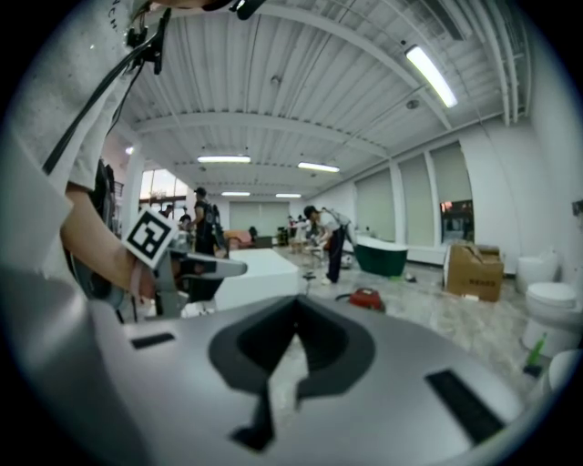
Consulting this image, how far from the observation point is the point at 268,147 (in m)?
3.019

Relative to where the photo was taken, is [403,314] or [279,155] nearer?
[403,314]

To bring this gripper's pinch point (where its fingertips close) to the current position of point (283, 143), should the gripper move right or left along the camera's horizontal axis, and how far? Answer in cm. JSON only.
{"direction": "left", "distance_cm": 25.9}

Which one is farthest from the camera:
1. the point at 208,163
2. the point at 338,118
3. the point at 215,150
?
the point at 208,163

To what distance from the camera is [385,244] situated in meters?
2.456

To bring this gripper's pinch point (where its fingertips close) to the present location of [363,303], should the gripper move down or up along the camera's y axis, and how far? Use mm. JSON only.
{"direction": "down", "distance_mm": 457}

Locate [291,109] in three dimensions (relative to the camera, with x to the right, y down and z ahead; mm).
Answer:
(-54, -1954, 1833)

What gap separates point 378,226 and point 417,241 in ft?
4.007

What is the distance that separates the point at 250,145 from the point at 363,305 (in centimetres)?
354.1

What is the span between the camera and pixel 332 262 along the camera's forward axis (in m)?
2.086

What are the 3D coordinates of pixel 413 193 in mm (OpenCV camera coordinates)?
(2798, -836, 2613)

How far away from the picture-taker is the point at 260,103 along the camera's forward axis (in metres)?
1.670

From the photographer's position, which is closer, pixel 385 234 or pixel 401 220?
pixel 401 220

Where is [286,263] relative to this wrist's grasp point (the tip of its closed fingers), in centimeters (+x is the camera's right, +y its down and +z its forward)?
(-8.6, 32.0, 132.4)

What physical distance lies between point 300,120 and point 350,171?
9.187ft

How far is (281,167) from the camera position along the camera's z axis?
13.142 feet

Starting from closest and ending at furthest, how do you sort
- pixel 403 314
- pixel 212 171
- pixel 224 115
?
pixel 403 314 → pixel 224 115 → pixel 212 171

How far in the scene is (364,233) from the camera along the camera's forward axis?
3787mm

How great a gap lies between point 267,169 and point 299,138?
1662 mm

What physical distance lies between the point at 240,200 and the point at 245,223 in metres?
1.057

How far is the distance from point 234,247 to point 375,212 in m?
6.088

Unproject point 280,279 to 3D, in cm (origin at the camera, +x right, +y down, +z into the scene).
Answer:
(-12.9, 43.8, 112.1)

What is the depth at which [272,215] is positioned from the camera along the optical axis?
645.4 cm

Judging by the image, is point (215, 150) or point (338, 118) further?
point (215, 150)

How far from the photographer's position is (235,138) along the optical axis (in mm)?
2525

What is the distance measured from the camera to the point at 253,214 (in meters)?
6.117

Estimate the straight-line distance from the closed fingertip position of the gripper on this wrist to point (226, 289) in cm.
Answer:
112.0
